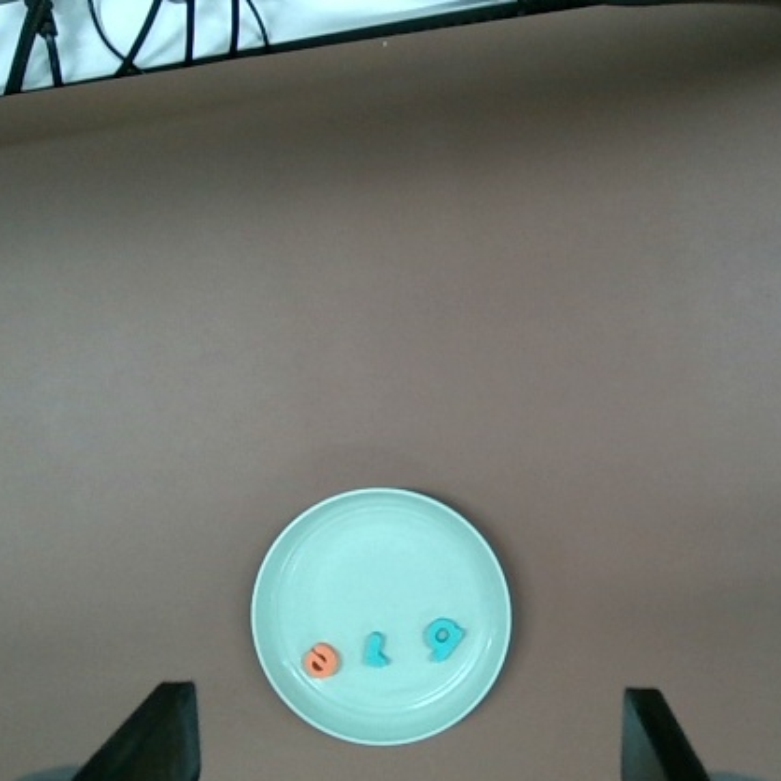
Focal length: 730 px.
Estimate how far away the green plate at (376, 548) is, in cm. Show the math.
Physical size ≈ 20.0 cm
Edges: (289, 525), (474, 709)
Size in the image = √((474 − 289)² + (709 − 525)²) = 261 px
Distance from the camera = focal length × physical size ÷ size in the image = 730 × 20.0 ÷ 261 = 55.9 cm
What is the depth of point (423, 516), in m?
0.564
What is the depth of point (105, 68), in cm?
56.9
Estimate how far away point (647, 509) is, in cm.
56.8
